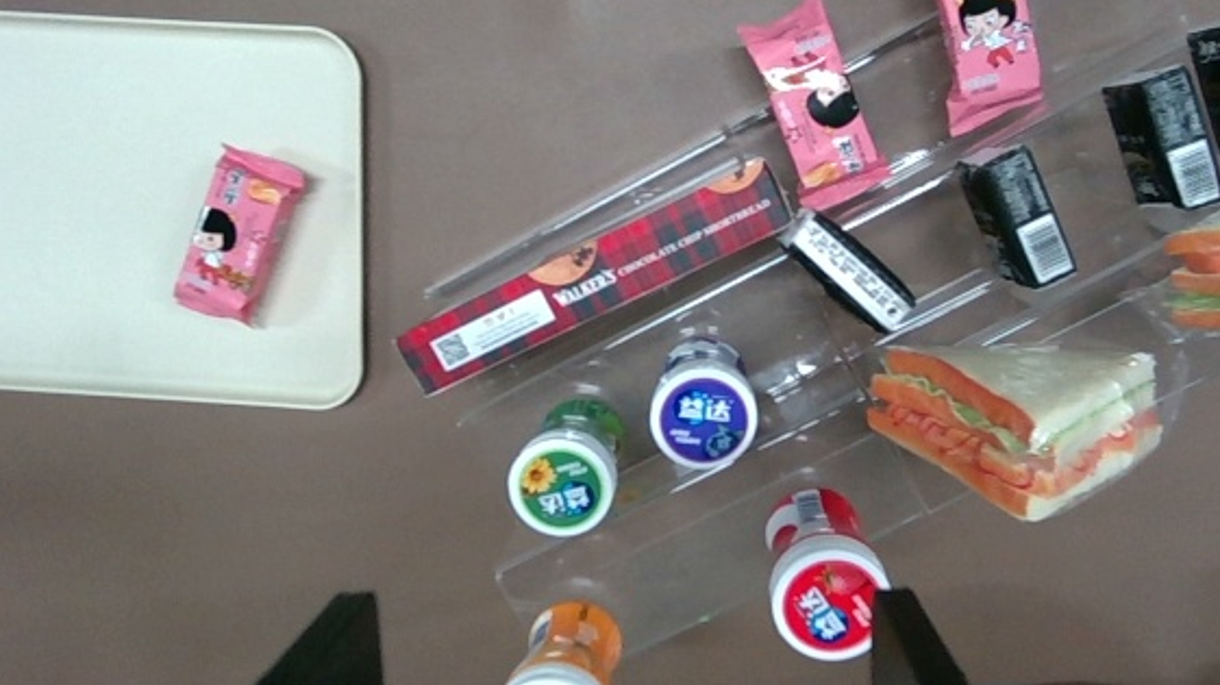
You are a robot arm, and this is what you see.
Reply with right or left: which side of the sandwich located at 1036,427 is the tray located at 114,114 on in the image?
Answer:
left
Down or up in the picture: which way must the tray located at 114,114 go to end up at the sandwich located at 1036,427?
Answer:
down
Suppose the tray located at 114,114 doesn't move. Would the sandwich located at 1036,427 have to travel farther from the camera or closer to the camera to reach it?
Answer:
farther
